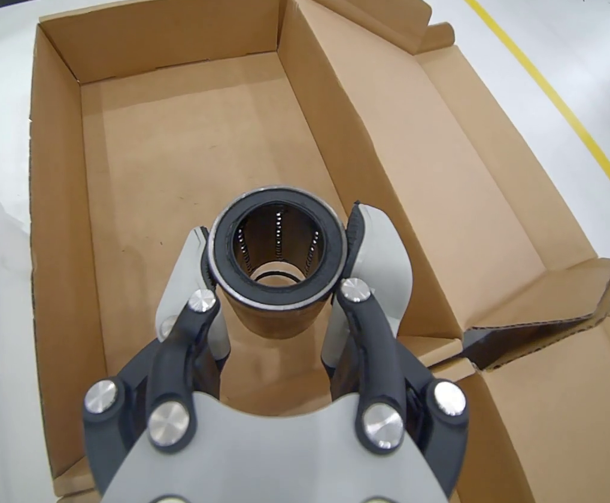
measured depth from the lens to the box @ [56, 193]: 176 millimetres
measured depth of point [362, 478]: 54 millimetres
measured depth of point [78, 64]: 227 millimetres
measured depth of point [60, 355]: 146 millimetres
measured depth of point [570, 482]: 159 millimetres
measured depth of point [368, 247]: 103 millimetres
